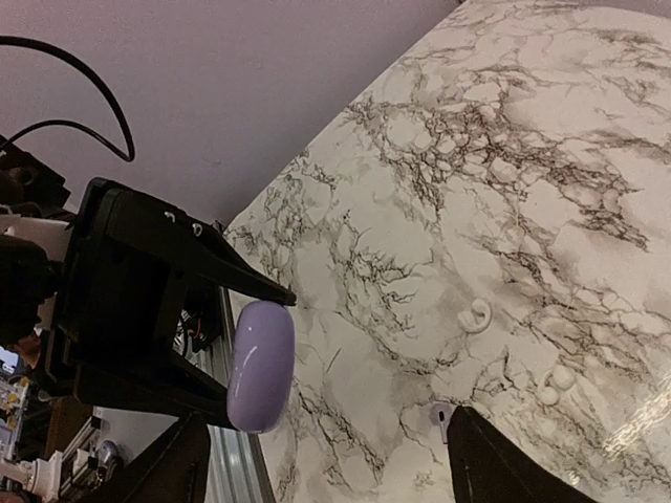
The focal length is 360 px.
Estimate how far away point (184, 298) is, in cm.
17.8
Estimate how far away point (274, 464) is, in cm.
31.4
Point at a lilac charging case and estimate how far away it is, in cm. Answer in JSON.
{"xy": [259, 387], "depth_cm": 10.4}
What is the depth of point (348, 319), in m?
0.359
